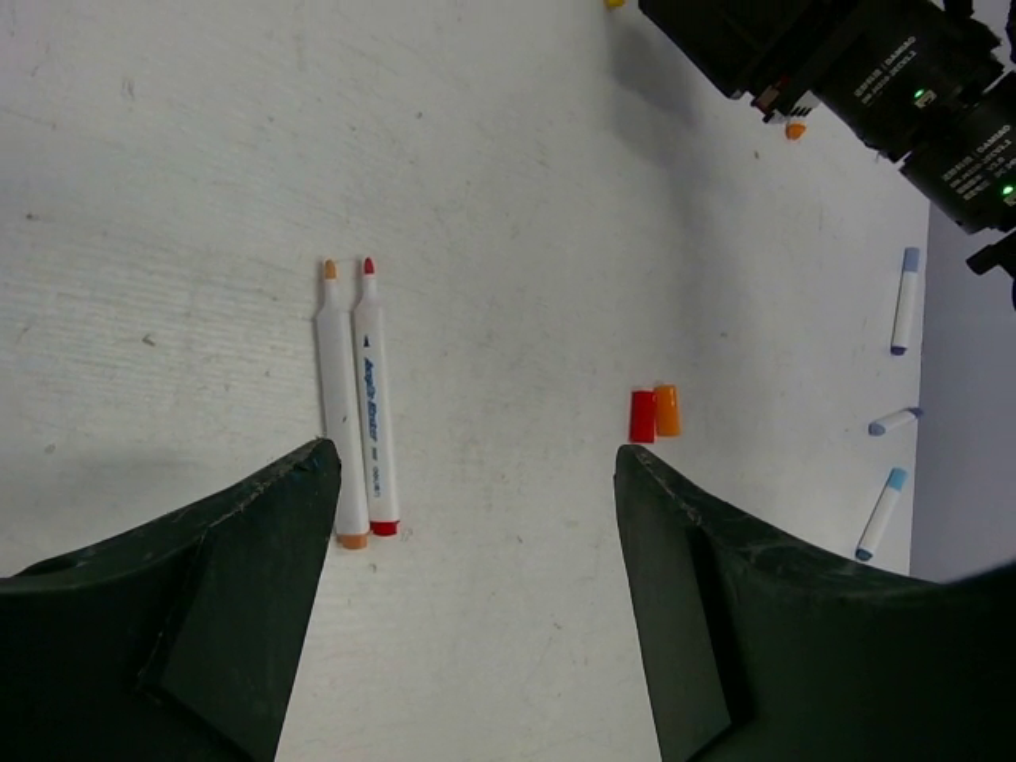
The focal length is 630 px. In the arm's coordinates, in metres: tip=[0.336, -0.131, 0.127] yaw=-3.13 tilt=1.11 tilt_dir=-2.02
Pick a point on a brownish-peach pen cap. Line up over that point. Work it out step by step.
Brownish-peach pen cap: pixel (669, 400)
Where the gripper would land: (284, 440)
Error right in the picture: about 0.229 m
Error up in the picture: about 0.019 m
Picture right, in the arm's axes = (cos(yaw), sin(yaw)) = (cos(-3.13), sin(-3.13)) = (-1.000, -0.012)
Picture up, in the arm's axes = (-sin(yaw), cos(yaw)) = (0.012, -1.000)
Move = error right * picture right + error up * picture up = 0.229 * (-1.000, -0.012) + 0.019 * (0.012, -1.000) = (-0.229, -0.022) m
Target = tip + move = (0.336, -0.131) + (-0.229, -0.022) = (0.107, -0.153) m
Distance to move = sqrt((-0.229)^2 + (-0.022)^2) = 0.230 m
Lined up already (within 0.02 m)? 0.230 >= 0.02, so no
